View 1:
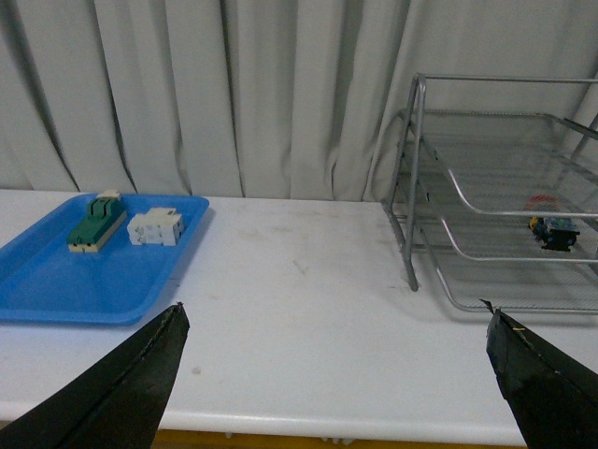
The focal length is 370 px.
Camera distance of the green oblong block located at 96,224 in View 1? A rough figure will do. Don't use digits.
fifty-nine centimetres
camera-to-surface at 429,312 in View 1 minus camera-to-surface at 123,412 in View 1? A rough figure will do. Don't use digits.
forty-one centimetres
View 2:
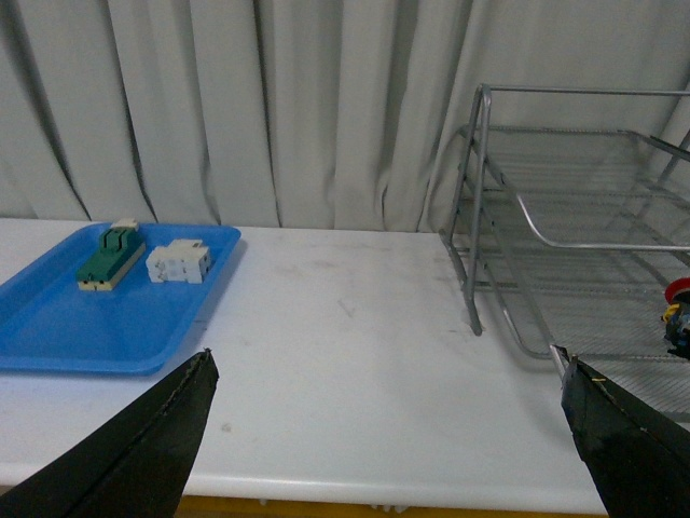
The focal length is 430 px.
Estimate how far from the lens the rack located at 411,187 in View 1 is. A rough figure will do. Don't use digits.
fifty-four centimetres
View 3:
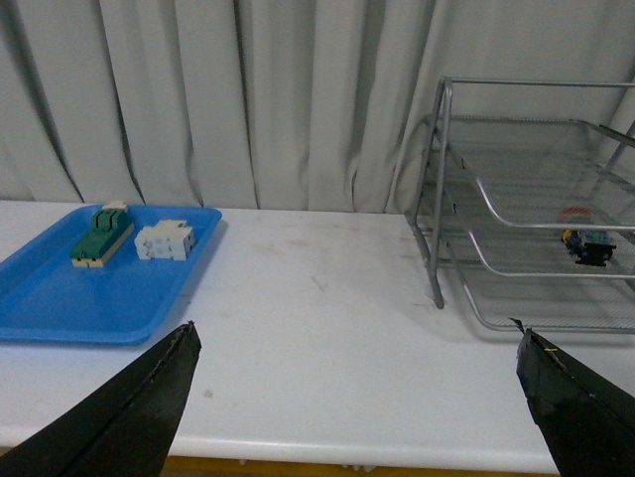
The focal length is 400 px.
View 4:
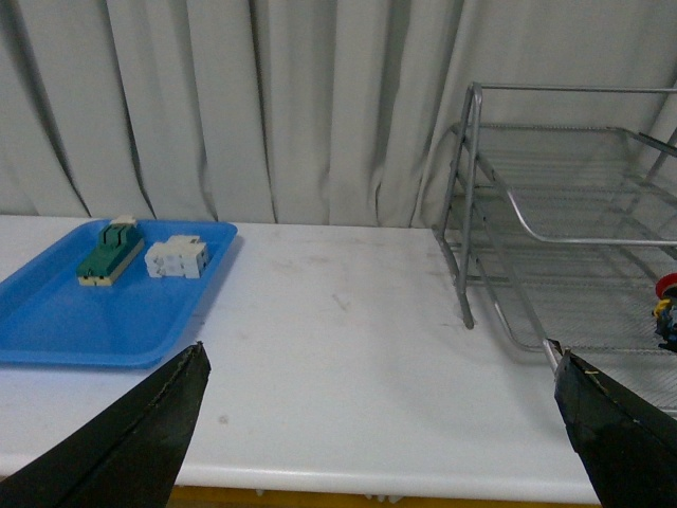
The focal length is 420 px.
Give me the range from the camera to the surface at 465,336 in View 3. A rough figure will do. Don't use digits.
forty-seven centimetres
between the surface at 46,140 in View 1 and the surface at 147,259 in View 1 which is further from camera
the surface at 46,140 in View 1
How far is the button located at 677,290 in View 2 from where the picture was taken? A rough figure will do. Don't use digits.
forty centimetres
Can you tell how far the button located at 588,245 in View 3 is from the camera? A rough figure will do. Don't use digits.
fifty-seven centimetres
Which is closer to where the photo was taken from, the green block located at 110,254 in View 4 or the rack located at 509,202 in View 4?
the rack
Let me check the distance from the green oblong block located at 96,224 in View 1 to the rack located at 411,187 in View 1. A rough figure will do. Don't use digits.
forty-nine centimetres
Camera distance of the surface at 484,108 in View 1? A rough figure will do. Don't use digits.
sixty-three centimetres
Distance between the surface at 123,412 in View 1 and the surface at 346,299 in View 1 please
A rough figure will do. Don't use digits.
forty-four centimetres
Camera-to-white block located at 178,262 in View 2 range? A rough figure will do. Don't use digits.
fifty-eight centimetres
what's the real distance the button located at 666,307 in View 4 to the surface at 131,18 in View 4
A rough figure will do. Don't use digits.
seventy centimetres
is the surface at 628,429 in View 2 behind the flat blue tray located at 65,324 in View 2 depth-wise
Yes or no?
no
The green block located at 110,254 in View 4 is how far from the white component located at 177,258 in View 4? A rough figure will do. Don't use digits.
ten centimetres
